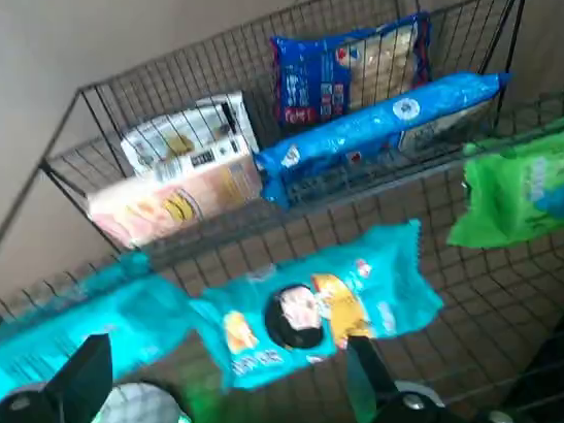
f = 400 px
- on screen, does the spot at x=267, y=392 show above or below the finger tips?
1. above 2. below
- 2
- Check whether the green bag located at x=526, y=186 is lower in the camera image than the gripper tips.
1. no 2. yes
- 1
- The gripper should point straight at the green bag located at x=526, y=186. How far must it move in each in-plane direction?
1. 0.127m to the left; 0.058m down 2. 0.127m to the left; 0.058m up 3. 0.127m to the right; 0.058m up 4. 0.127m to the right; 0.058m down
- 3
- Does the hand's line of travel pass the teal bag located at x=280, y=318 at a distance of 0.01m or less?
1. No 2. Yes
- 1
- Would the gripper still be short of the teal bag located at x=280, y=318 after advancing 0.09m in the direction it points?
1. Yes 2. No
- 2
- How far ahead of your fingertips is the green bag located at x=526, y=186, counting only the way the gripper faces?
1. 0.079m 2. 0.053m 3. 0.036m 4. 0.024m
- 4
